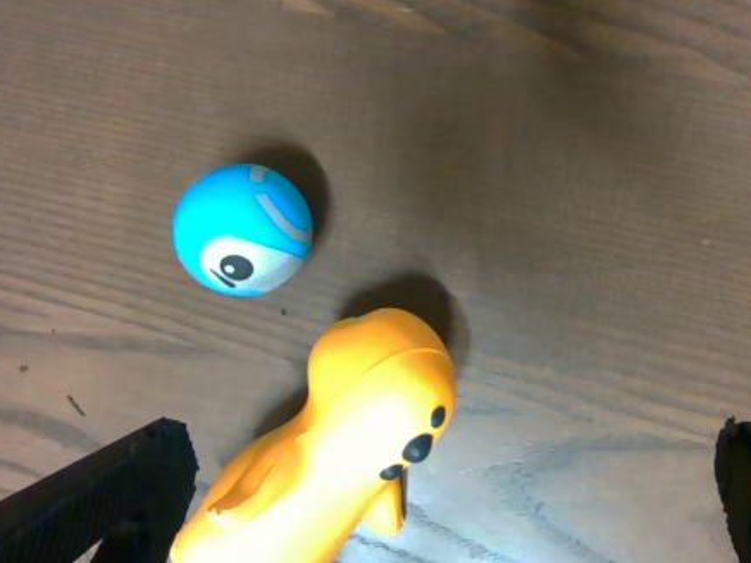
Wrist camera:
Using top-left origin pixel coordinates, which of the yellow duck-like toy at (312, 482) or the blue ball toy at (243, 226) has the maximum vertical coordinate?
The yellow duck-like toy.
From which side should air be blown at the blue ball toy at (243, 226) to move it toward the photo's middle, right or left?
Left.
